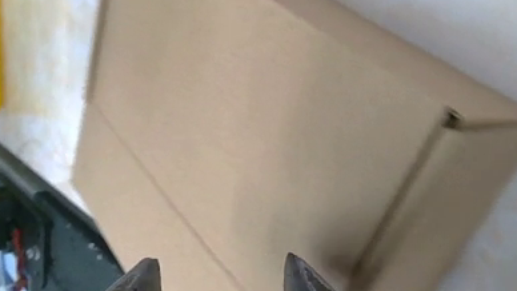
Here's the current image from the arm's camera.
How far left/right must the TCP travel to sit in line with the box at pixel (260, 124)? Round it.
Approximately 1 centimeter right.
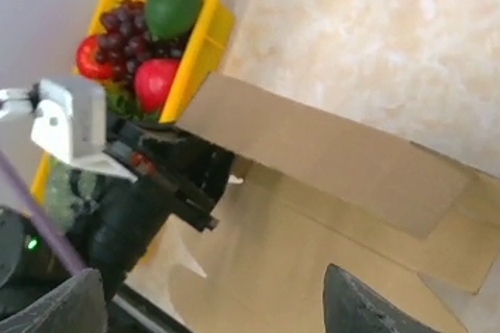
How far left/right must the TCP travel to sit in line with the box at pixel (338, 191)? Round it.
Approximately 6 centimeters right.
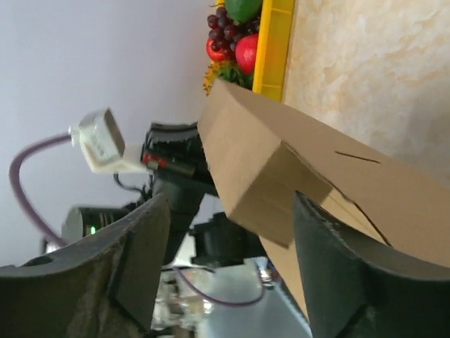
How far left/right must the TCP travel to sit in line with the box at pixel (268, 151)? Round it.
Approximately 2 centimeters right.
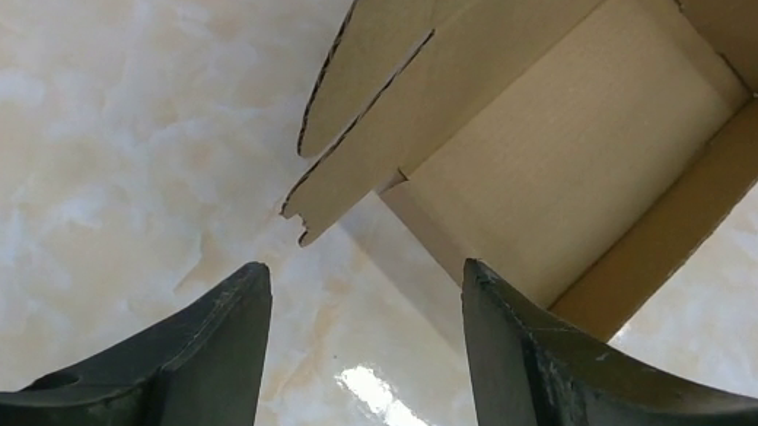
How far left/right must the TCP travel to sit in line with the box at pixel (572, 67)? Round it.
Approximately 10 centimeters right.
